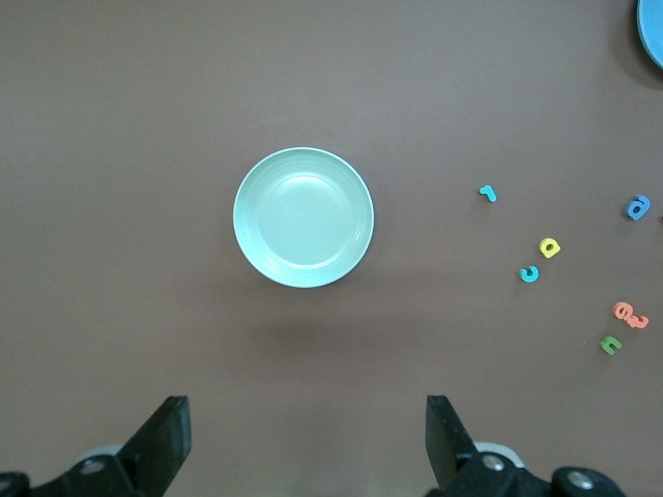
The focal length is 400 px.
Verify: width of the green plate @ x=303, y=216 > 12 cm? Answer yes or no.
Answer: yes
